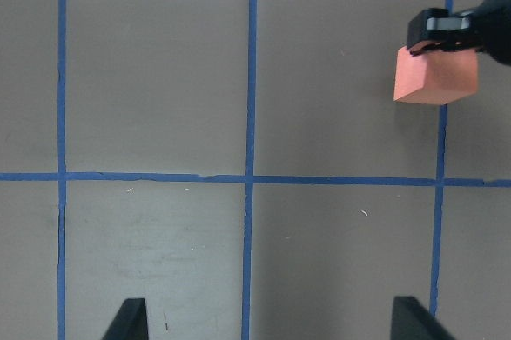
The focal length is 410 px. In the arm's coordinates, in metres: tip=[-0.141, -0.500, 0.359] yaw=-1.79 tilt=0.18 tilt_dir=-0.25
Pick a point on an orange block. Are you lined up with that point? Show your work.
Orange block: pixel (436, 77)
Where the gripper would land: (254, 229)
Error right in the image ~ 0.183 m
Error up in the image ~ 0.160 m
Image right, in the arm's axes = (cos(yaw), sin(yaw)) = (cos(-1.79), sin(-1.79)) = (-0.217, -0.976)
Image up, in the arm's axes = (-sin(yaw), cos(yaw)) = (0.976, -0.217)
Move = error right * image right + error up * image up = 0.183 * (-0.217, -0.976) + 0.160 * (0.976, -0.217) = (0.116, -0.213) m
Target = tip + move = (-0.141, -0.500) + (0.116, -0.213) = (-0.025, -0.713) m
Length of the move = sqrt(0.116**2 + (-0.213)**2) = 0.243 m
Lined up (within 0.02 m)? 0.243 >= 0.02, so no
